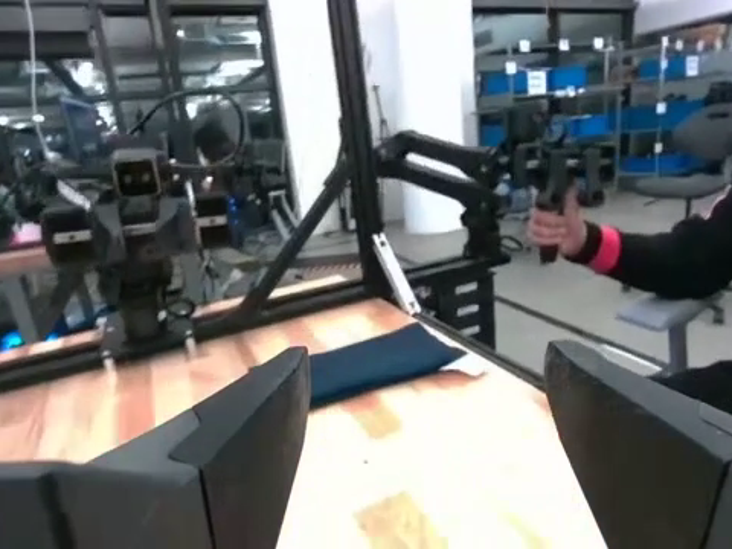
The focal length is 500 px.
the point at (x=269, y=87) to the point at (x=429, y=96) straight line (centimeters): 161
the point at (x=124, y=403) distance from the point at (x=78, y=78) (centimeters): 456
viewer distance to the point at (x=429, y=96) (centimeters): 504
